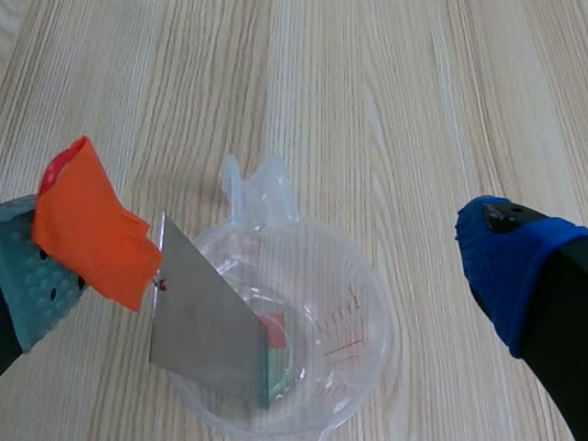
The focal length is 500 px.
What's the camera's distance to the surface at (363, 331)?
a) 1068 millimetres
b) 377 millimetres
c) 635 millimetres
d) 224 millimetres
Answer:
d) 224 millimetres
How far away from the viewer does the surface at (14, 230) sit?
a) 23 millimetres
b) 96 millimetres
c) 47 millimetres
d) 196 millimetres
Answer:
b) 96 millimetres
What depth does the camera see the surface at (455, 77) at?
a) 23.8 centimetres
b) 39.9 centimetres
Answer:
b) 39.9 centimetres
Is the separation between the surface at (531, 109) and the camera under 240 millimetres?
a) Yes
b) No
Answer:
b) No
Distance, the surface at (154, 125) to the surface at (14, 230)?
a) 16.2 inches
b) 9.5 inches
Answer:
b) 9.5 inches
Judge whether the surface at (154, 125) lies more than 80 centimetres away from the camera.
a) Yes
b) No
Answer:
b) No
